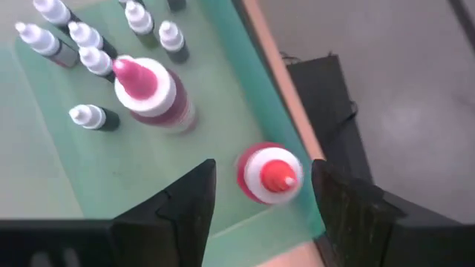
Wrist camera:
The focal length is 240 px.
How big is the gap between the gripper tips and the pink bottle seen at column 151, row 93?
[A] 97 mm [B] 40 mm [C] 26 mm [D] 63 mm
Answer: [D]
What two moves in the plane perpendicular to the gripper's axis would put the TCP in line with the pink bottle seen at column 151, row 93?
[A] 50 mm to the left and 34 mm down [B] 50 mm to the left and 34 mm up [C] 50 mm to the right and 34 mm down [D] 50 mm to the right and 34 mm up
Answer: [B]
